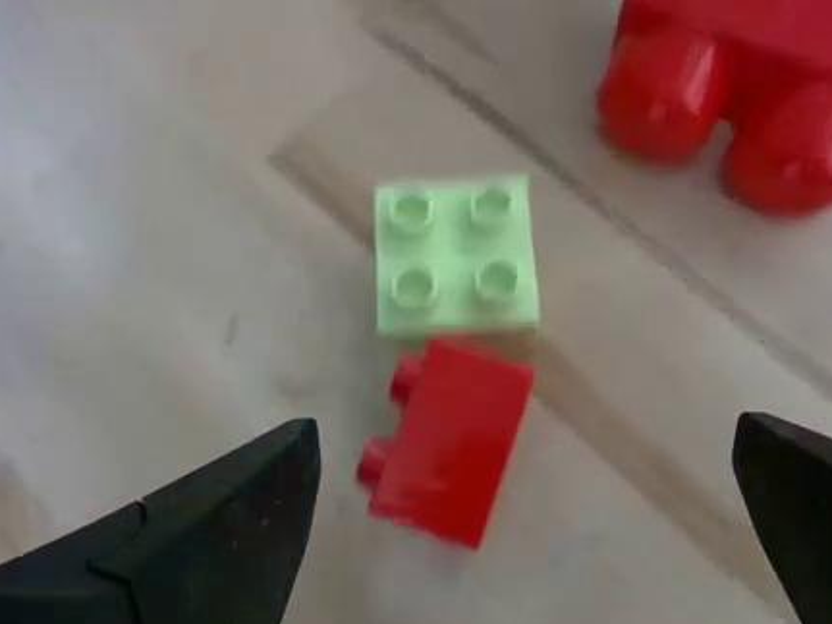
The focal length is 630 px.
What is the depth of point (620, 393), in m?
0.137
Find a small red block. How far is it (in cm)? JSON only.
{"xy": [454, 435], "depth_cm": 10.3}
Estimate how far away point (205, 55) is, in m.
0.161
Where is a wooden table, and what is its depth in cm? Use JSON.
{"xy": [99, 290], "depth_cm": 14.5}
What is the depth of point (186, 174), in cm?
15.2
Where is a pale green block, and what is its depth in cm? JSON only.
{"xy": [456, 259], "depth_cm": 12.4}
